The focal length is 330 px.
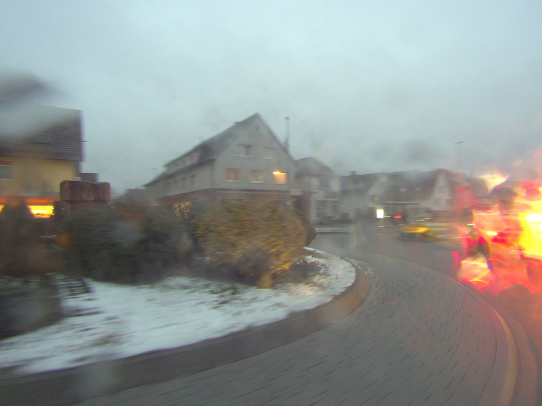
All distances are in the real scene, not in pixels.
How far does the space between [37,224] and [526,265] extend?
11452mm

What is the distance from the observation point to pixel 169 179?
172 feet

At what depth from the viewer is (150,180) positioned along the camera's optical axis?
57.0m

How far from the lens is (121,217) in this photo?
20.6ft

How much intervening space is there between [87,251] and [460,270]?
838 cm

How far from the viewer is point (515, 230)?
9060 millimetres

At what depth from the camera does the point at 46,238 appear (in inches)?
282

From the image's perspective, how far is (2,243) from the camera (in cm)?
546

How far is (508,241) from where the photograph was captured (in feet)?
29.8

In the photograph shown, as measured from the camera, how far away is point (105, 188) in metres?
8.73

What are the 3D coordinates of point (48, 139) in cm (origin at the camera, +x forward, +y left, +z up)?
(3027, 1975, 543)

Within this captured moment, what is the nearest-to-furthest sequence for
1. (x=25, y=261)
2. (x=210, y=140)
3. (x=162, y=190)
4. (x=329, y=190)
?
(x=25, y=261), (x=210, y=140), (x=329, y=190), (x=162, y=190)

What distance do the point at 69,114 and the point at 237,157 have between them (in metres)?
17.4

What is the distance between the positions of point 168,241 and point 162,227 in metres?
0.45

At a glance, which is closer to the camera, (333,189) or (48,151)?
(48,151)

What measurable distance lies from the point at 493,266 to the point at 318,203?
35.7m

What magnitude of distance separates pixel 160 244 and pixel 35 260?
6.17 feet

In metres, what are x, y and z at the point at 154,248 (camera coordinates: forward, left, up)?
(5.86, 2.02, -0.76)

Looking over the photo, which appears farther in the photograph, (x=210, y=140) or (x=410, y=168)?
(x=210, y=140)

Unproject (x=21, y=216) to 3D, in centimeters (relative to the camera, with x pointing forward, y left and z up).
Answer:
(573, 421, -21)

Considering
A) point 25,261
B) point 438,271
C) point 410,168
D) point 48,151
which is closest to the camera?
point 25,261

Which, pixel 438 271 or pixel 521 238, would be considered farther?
pixel 521 238

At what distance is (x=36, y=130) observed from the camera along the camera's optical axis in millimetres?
30595
